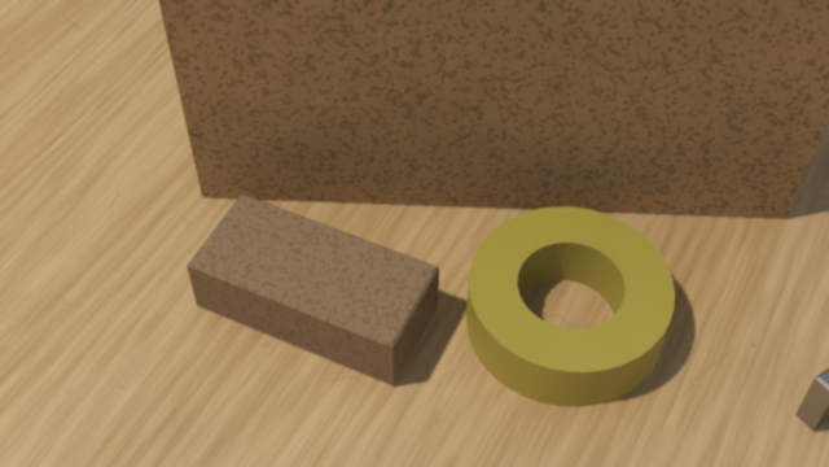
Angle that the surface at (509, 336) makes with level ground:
0 deg
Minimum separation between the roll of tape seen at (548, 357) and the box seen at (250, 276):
0.9cm
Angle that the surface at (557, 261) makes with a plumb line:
0 deg
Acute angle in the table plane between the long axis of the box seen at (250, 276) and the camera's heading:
65 deg
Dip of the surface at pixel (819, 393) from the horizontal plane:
90 deg
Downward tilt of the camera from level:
51 deg
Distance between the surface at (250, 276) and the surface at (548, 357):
9.0cm
